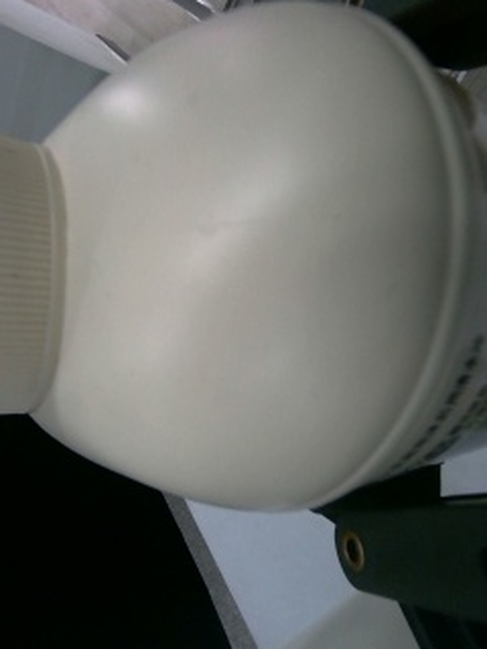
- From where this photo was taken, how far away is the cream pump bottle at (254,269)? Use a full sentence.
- In camera coordinates, the cream pump bottle at (254,269) has a depth of 5.5cm.
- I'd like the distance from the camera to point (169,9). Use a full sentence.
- The distance from the camera to point (169,9) is 170.3cm.
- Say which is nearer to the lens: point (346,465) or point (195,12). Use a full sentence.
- Between point (346,465) and point (195,12), the one closer to the camera is point (346,465).
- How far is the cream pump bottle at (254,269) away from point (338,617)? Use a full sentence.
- The distance of the cream pump bottle at (254,269) from point (338,617) is about 21.0cm.
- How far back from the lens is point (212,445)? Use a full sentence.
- Point (212,445) is at a depth of 6.4cm.
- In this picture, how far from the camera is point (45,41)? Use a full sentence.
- From the lens, point (45,41) is about 131.0cm away.
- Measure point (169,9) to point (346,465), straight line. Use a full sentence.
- distance from point (169,9) to point (346,465) is roughly 205.5cm
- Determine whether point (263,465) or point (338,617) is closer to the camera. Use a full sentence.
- Looking at point (263,465) and point (338,617), what sits nearer the lens is point (263,465).
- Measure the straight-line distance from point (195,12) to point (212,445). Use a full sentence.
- The vector from point (195,12) to point (212,445) has a length of 173.8cm.
